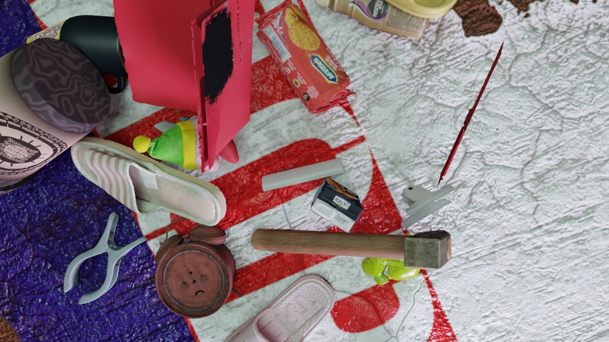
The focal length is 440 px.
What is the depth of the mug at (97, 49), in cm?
67.4
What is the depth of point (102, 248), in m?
0.716
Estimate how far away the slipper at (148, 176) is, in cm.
66.3
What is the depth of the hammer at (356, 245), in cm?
63.7
